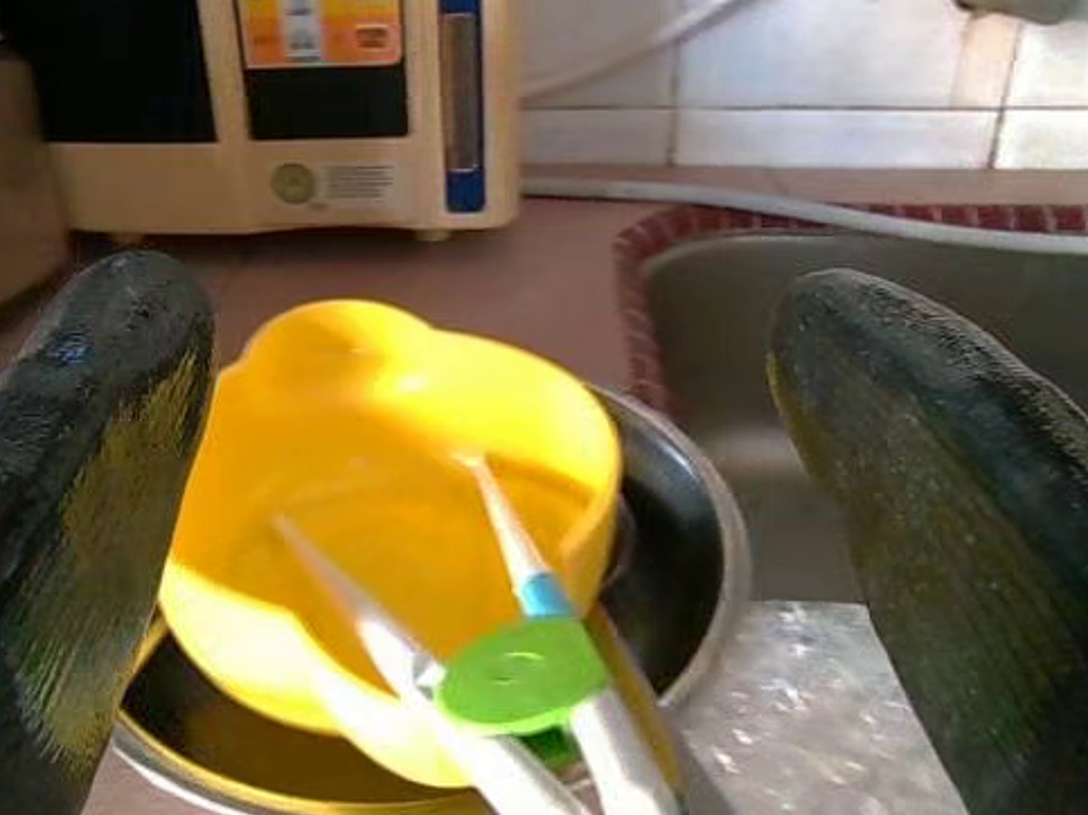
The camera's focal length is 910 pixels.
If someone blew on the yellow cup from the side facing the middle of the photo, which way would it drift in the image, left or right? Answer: left
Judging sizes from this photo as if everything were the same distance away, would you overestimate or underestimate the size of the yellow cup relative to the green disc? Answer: underestimate
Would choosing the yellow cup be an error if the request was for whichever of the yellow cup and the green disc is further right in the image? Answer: yes
